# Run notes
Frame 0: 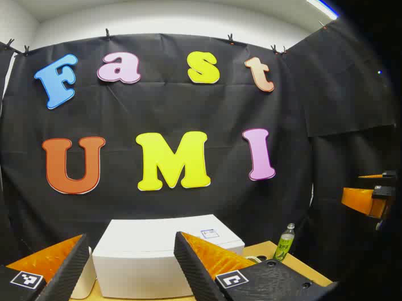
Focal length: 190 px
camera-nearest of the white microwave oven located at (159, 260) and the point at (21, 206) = The white microwave oven located at (159, 260).
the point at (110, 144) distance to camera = 71 cm.
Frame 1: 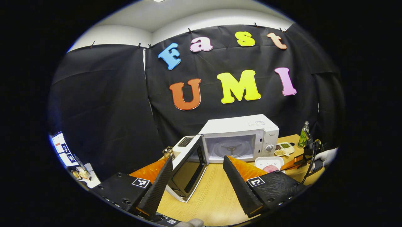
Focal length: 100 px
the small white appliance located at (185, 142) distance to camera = 58 cm.
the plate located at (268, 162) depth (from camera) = 36 cm.
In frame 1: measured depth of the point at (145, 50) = 83 cm.
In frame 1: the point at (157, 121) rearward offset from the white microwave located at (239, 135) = 51 cm.
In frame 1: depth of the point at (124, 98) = 70 cm.
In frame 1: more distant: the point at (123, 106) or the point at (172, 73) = The point at (172, 73).
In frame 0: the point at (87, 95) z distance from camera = 69 cm.
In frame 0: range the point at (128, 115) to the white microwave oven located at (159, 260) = 67 cm.
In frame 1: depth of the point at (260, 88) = 70 cm.
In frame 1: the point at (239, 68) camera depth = 72 cm.
